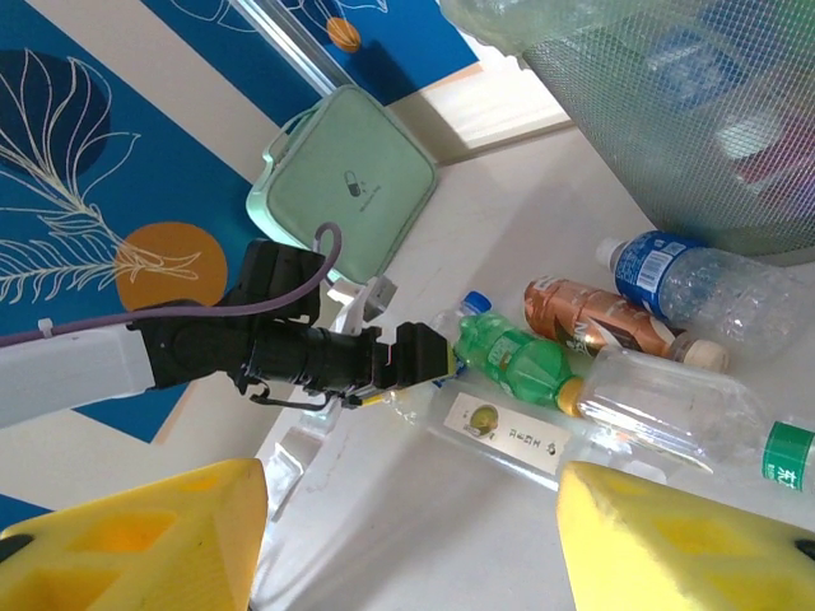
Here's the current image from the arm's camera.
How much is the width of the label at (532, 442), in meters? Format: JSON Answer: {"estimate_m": 0.034}
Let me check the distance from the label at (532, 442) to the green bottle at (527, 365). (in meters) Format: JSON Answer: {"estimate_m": 0.066}
